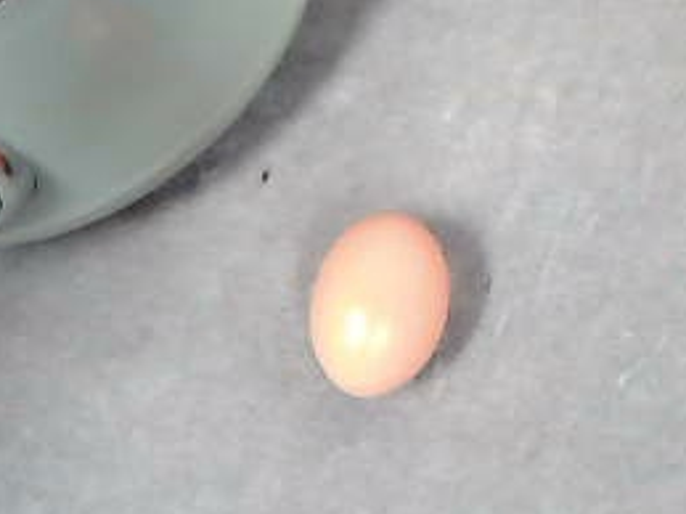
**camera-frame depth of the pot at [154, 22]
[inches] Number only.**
14

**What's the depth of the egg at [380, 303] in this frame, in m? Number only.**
0.36

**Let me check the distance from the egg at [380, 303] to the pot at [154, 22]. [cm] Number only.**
11

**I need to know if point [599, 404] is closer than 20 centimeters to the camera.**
No

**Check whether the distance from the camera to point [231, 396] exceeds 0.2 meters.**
Yes

